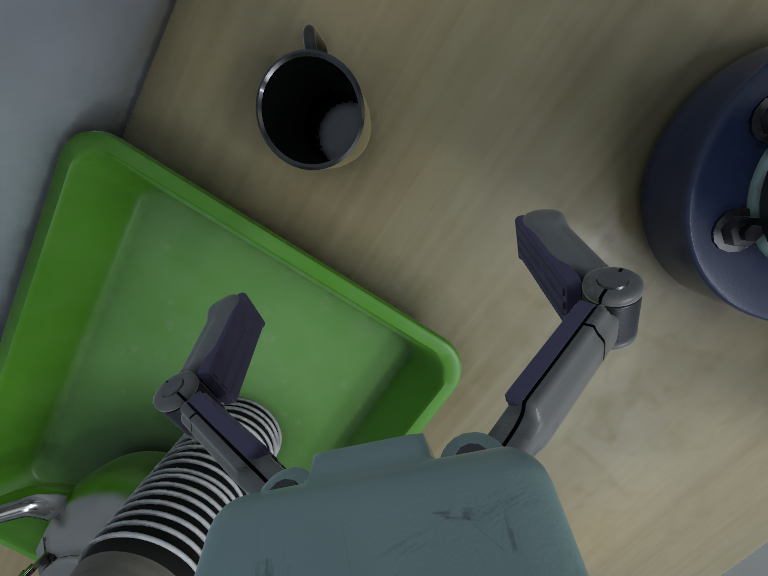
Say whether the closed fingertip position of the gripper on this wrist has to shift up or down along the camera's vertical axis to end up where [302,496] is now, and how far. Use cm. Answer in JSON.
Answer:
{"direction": "down", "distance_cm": 3.7}

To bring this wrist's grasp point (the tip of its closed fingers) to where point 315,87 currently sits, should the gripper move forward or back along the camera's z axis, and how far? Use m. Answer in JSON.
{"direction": "forward", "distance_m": 0.108}

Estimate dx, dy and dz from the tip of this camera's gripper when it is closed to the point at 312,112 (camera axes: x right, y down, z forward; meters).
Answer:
(-0.047, -0.114, 0.127)

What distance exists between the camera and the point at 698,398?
30.3 centimetres

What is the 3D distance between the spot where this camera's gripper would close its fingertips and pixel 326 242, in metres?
0.166

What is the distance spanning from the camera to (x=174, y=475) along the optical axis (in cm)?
24.4

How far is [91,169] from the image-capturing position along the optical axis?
0.244 meters

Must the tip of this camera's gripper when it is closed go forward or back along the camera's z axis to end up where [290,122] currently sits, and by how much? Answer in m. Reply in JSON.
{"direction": "forward", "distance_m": 0.108}

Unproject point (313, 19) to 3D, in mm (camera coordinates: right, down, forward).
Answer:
(-46, -174, 245)

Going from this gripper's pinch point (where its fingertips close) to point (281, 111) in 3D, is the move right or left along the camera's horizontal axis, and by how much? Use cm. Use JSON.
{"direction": "left", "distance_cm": 5.8}

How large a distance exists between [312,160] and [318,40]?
65 mm

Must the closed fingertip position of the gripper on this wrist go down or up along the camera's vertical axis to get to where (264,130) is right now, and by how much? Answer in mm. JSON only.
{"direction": "up", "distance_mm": 77}

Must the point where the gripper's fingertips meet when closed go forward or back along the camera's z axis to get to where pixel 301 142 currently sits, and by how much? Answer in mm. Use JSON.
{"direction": "forward", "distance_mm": 120}

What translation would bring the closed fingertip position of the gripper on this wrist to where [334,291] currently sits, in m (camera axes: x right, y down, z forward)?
(-0.031, 0.008, 0.120)

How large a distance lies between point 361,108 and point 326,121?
76 mm

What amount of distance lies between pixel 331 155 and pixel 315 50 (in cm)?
8.2

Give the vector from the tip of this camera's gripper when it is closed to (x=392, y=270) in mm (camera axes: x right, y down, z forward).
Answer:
(8, -8, 160)

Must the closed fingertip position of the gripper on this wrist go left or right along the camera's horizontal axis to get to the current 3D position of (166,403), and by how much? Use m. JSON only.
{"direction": "left", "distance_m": 0.054}

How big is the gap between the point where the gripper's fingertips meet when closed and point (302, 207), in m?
0.171

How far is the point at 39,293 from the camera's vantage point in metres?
0.269
